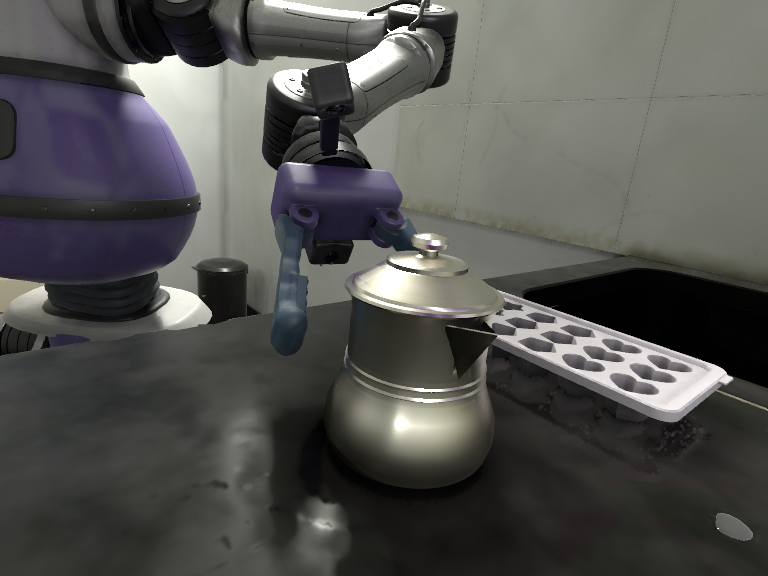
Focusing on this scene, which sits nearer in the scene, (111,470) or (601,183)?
(111,470)

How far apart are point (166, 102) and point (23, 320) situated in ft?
6.14

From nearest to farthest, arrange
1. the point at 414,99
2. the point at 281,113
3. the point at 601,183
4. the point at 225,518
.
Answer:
the point at 225,518 < the point at 281,113 < the point at 601,183 < the point at 414,99

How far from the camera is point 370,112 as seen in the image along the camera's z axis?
0.43m

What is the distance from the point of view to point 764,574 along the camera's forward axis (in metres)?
0.19

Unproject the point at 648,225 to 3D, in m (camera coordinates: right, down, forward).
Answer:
(0.537, -0.127, 0.901)

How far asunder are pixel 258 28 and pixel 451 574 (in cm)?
66.4

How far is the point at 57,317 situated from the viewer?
2.756 feet

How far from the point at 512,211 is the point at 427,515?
103.5 centimetres

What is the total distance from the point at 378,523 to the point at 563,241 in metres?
0.97

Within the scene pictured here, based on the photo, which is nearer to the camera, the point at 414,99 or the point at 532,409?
the point at 532,409

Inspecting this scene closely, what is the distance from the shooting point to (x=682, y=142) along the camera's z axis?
0.84m

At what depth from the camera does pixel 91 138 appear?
2.098ft

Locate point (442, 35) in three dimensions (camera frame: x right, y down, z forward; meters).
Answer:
(0.075, -0.322, 0.567)

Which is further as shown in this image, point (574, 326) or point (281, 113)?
point (574, 326)

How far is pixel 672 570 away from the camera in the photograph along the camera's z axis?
0.18 m

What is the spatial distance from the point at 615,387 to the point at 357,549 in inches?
7.57

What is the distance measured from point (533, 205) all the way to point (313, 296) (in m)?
1.14

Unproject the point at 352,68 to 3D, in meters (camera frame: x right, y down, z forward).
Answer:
(-0.031, -0.213, 0.431)

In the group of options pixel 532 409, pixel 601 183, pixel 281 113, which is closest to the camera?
pixel 532 409

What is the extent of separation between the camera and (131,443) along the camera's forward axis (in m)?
0.23

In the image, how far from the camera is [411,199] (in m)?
1.42

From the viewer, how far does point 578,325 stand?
0.40 meters
